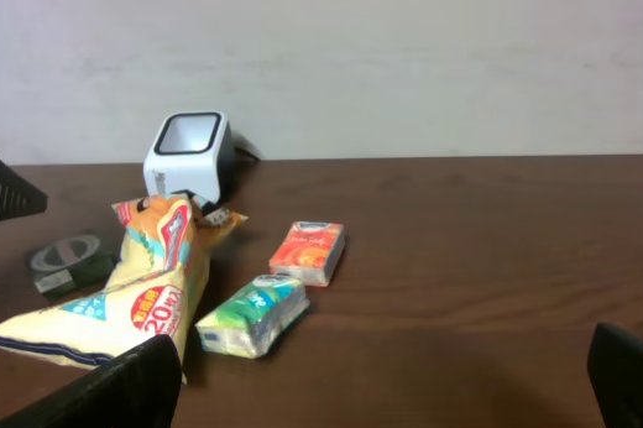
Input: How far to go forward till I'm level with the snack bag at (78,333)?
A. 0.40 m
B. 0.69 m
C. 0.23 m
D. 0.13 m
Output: D
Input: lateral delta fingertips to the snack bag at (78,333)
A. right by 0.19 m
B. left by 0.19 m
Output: B
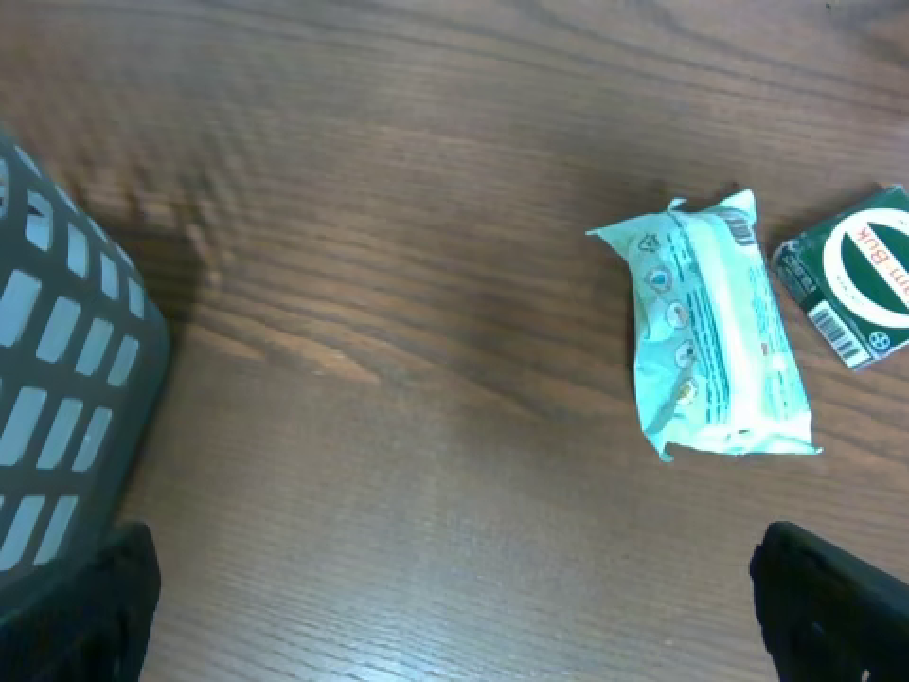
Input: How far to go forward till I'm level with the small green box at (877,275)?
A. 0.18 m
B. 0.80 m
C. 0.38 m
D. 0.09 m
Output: A
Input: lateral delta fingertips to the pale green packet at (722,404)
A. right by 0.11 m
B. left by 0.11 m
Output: A
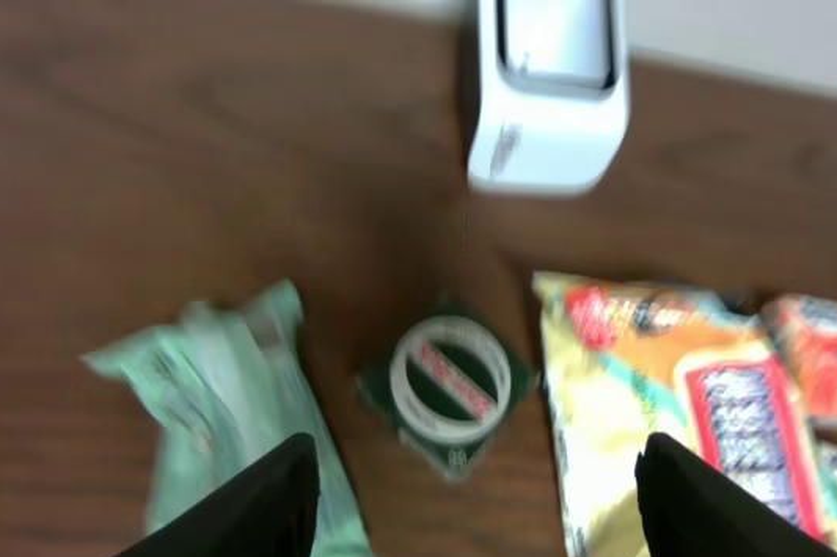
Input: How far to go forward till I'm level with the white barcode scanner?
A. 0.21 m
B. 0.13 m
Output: A
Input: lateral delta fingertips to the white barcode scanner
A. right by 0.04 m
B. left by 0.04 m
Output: A
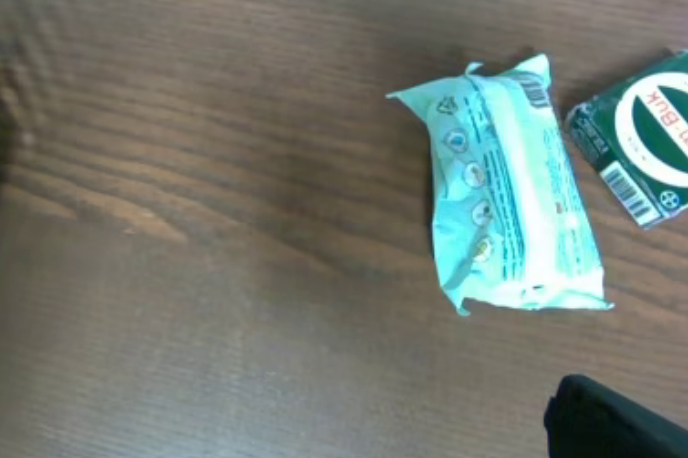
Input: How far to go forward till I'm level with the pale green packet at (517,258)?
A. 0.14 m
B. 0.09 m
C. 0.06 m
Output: A
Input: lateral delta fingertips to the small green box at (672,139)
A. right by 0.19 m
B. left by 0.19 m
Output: A
